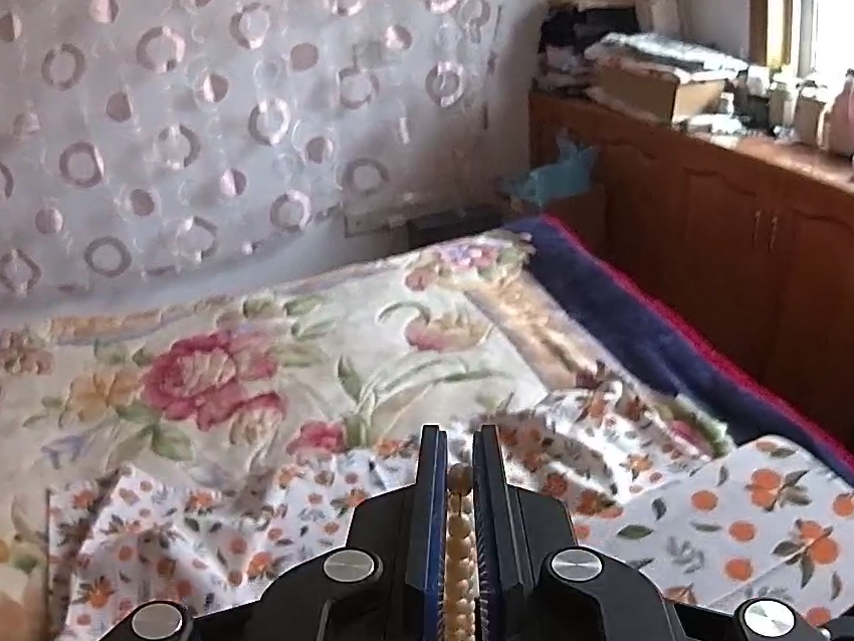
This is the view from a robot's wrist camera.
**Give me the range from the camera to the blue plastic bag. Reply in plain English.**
Roughly 192.0 cm.

